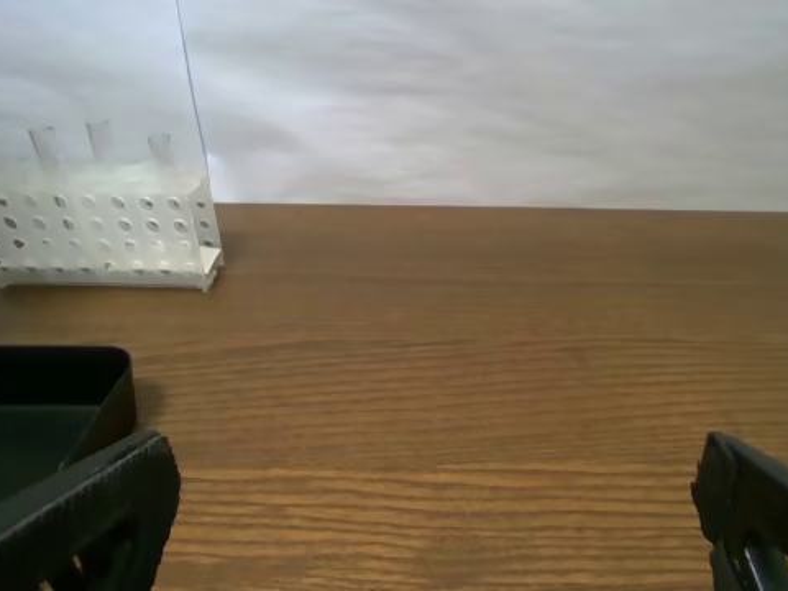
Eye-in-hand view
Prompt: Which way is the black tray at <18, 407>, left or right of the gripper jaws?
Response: Left, no doubt.

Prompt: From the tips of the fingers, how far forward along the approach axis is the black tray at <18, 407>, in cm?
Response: Around 15.1 cm to go.

